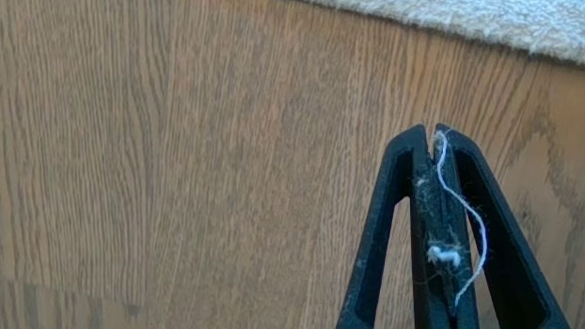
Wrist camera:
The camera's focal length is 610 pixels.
depth reading for point (341, 211):
48.1 cm.
measured depth of point (38, 139):
50.2 cm.
d(point (341, 211), point (410, 1)):
17.3 cm.
